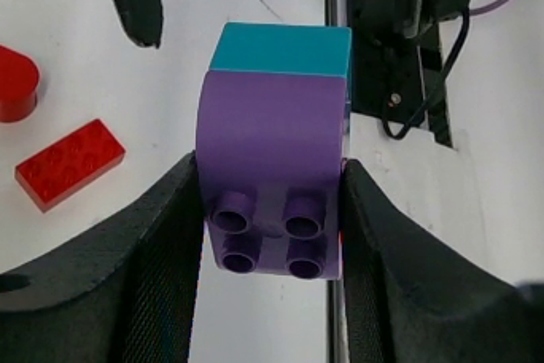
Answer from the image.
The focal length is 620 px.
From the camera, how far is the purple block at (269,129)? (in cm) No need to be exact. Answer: 13 cm.
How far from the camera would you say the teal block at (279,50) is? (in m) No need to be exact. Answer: 0.14 m.
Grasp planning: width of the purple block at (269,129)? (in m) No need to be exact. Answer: 0.03 m.
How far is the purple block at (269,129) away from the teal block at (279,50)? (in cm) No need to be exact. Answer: 2 cm.
